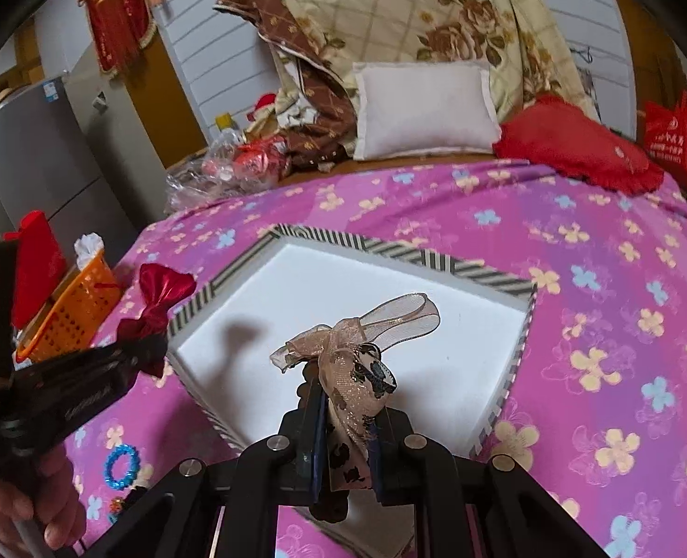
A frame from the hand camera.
3D dist the surface at column 487, row 231 to the surface at column 302, row 83: 72 centimetres
range the surface at column 498, row 409 to the surface at column 143, row 199: 186 centimetres
range the surface at column 92, row 290 to the surface at column 550, row 472: 74 centimetres
farther object (the surface at column 302, row 83 | the surface at column 498, row 409): The surface at column 302, row 83
camera range to the surface at column 143, row 199: 137 centimetres
viewer distance to the surface at column 92, row 290: 43 centimetres
